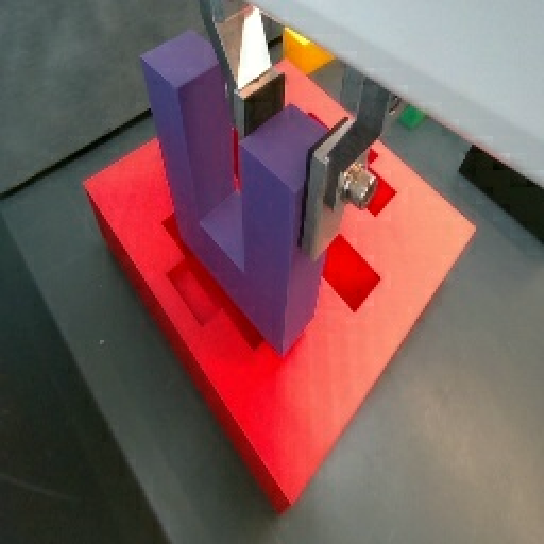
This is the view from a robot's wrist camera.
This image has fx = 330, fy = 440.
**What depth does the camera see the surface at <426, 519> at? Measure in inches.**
9.0

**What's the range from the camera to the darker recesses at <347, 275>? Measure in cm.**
27.6

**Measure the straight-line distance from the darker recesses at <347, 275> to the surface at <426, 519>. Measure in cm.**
14.3

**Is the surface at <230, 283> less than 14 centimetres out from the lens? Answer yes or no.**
no

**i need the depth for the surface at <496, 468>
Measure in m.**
0.248

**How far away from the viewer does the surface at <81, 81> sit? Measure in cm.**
33.4

